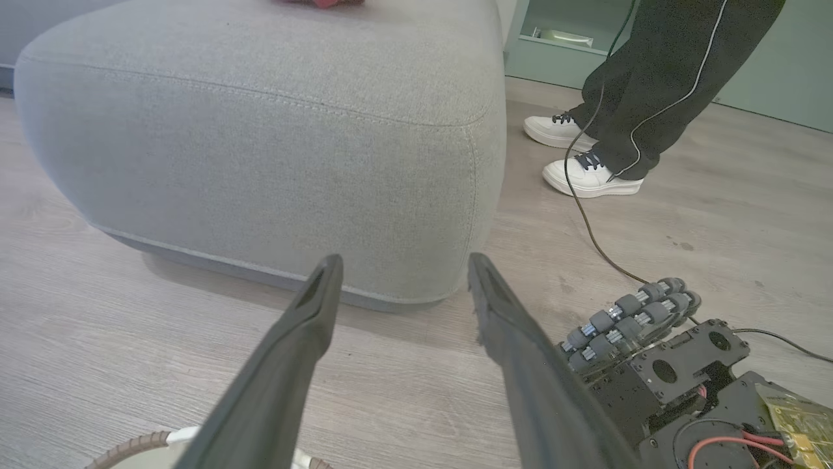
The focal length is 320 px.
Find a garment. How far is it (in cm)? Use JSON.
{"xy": [649, 73], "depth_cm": 64.5}
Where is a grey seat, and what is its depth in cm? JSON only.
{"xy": [264, 134], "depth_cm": 27.6}
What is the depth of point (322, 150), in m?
0.275
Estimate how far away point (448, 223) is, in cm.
31.1
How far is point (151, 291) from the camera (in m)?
0.485
